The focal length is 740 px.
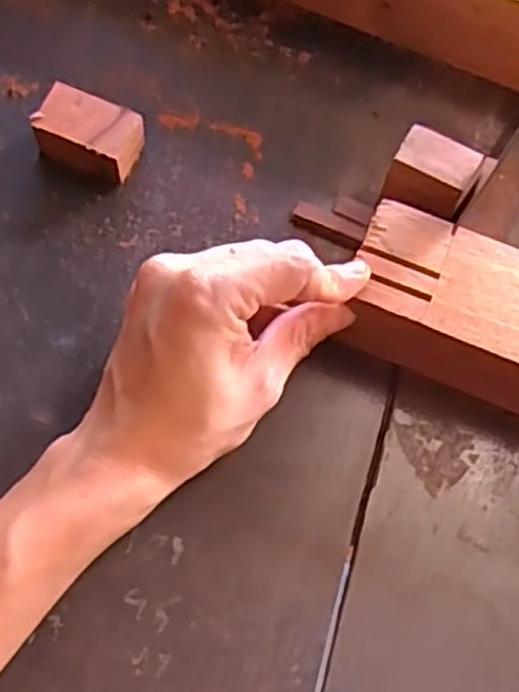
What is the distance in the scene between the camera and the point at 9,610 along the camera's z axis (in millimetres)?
273

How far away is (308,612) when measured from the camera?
12.98 inches

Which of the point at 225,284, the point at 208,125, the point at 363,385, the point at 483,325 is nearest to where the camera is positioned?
the point at 225,284

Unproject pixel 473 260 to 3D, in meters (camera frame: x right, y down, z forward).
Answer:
(0.096, -0.037, 0.345)

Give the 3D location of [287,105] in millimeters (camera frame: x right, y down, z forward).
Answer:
(14, -131, 427)

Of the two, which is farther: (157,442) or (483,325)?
(483,325)

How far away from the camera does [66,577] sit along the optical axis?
0.289 m

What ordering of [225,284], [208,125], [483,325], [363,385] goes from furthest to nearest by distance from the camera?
[208,125], [363,385], [483,325], [225,284]

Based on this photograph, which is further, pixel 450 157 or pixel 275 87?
pixel 275 87

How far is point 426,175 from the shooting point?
0.361 metres

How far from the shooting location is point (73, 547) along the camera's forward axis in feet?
0.935

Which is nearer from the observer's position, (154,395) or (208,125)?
(154,395)

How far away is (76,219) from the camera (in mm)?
390

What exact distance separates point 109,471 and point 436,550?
15.9cm

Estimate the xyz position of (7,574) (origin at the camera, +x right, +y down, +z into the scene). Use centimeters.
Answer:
(-9.7, 8.8, 27.2)

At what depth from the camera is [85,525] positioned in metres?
0.286

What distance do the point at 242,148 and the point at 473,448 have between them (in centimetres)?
20.0

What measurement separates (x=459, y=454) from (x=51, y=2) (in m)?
0.338

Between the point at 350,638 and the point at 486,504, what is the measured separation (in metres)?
0.091

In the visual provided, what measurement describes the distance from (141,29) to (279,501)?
0.278 meters

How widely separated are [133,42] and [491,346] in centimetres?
26.3

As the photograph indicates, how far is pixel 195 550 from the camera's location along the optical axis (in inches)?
13.15

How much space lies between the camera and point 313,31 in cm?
44.4
